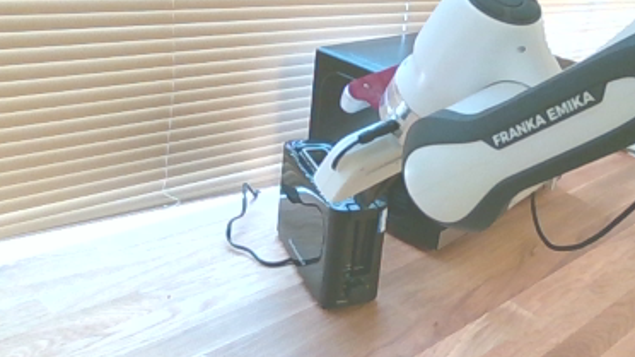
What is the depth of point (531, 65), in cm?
55.4
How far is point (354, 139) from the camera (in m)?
0.62
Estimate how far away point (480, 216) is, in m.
0.51
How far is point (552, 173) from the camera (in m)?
0.47
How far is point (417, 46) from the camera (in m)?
0.60
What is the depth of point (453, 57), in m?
0.56
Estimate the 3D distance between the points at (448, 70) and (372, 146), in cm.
11.6
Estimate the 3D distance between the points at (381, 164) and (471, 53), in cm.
17.5
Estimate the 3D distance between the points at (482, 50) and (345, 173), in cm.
18.0
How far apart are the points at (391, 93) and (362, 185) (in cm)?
10.6
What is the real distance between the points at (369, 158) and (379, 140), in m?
0.02
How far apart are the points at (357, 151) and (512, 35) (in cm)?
18.6
